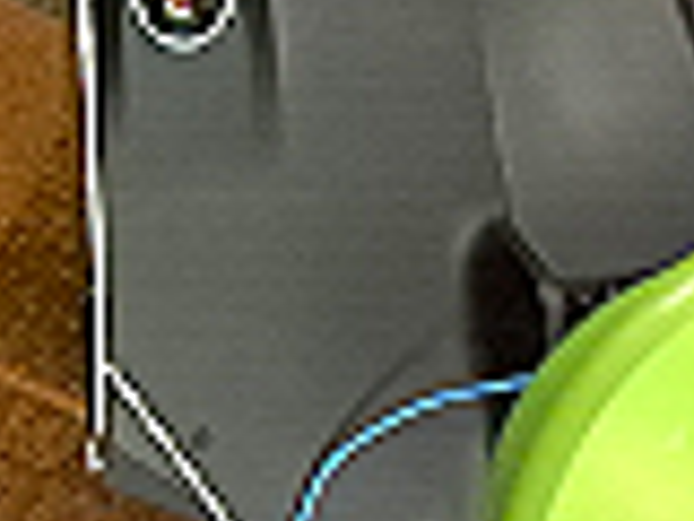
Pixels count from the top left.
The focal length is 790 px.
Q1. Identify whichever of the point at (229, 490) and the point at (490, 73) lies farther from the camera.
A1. The point at (490, 73) is further away.

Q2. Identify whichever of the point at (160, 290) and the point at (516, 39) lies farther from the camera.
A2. The point at (516, 39) is further away.

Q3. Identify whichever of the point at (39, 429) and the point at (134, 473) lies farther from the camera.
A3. The point at (39, 429) is further away.

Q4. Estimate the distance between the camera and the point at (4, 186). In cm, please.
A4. That's 66.7cm.

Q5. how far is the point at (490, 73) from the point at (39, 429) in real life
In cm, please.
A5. It comes to 47.7cm.

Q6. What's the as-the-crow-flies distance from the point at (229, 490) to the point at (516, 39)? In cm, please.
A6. Close to 31.6cm.

